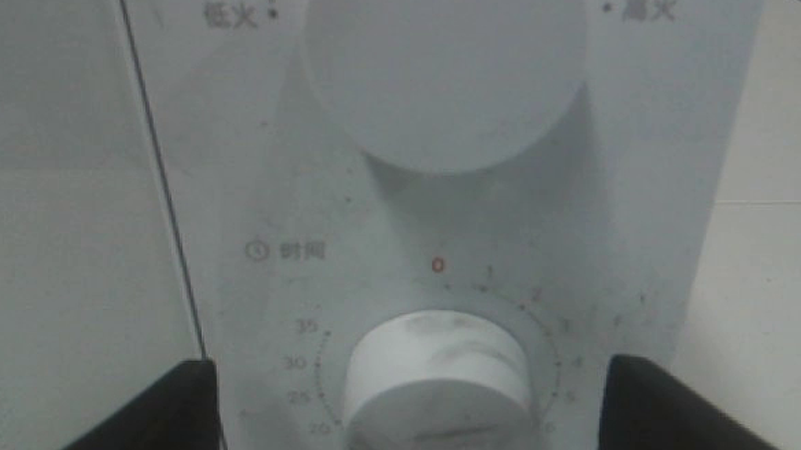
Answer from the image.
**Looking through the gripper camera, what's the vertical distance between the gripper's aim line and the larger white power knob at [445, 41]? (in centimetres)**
6.3 cm up.

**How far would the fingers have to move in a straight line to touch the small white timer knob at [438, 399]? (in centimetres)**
0.5 cm.

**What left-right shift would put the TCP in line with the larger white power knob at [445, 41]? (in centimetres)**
0.4 cm right.

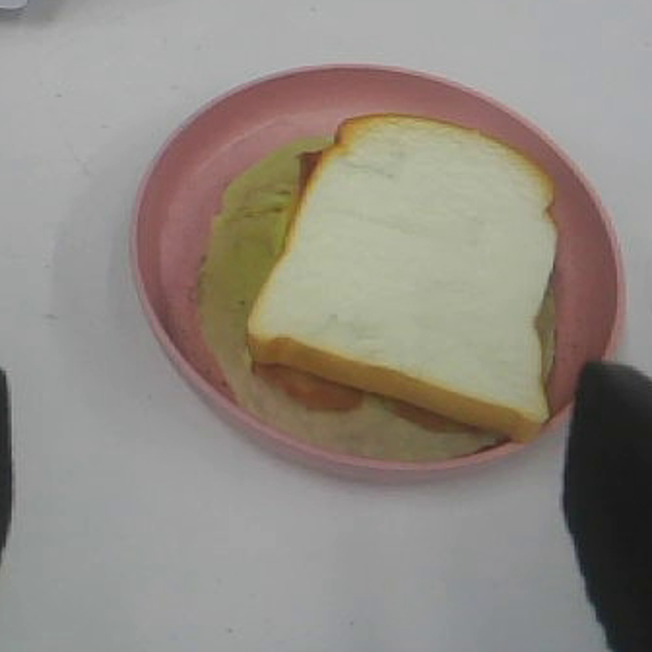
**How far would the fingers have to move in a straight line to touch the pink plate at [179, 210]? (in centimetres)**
32.0 cm.

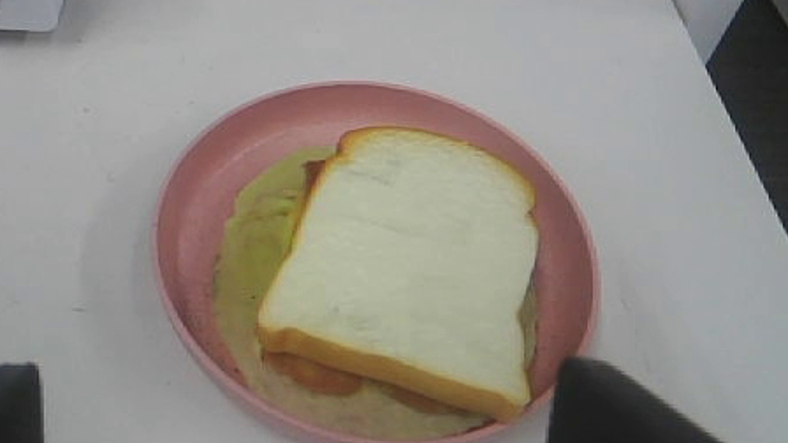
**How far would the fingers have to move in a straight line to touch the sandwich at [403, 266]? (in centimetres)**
25.9 cm.

